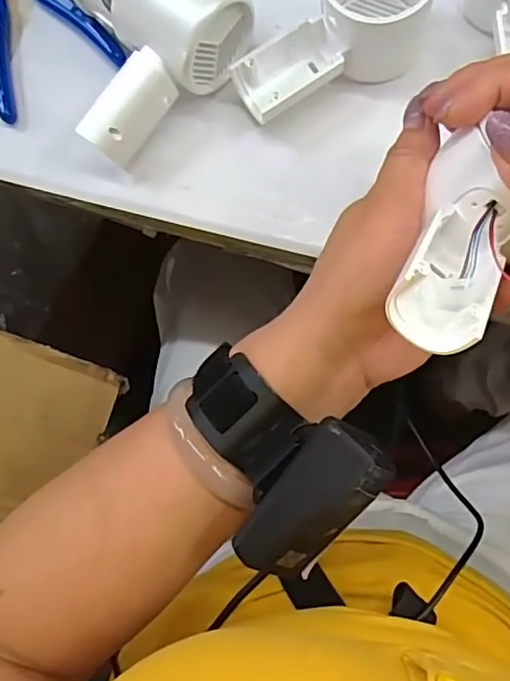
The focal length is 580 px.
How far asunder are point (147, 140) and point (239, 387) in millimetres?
163

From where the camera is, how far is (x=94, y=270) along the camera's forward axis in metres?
0.867

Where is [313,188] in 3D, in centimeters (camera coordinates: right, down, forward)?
(3.4, -8.7, 33.0)

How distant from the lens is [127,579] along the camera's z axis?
0.848 feet

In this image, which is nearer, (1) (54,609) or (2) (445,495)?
(1) (54,609)

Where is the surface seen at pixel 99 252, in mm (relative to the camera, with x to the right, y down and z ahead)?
(-227, -129, 868)

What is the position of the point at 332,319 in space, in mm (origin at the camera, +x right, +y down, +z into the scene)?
(33, -9, 240)

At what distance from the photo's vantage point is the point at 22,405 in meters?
0.358

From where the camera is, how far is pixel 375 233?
9.36 inches

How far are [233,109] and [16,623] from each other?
278mm

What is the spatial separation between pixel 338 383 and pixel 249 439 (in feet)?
0.149

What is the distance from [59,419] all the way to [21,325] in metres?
0.426

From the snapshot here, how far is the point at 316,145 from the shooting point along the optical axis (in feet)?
1.088

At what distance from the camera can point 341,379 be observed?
25.1 centimetres

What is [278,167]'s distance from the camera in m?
0.331

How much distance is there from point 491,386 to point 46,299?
2.086 ft

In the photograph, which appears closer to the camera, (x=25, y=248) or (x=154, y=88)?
(x=154, y=88)

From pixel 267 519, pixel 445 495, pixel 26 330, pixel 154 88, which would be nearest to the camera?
pixel 267 519

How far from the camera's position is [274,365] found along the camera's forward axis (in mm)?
245

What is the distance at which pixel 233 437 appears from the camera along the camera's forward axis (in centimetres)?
24.7

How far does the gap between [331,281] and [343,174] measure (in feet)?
0.387

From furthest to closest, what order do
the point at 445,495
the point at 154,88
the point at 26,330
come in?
the point at 26,330, the point at 445,495, the point at 154,88

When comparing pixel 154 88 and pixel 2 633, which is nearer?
pixel 2 633
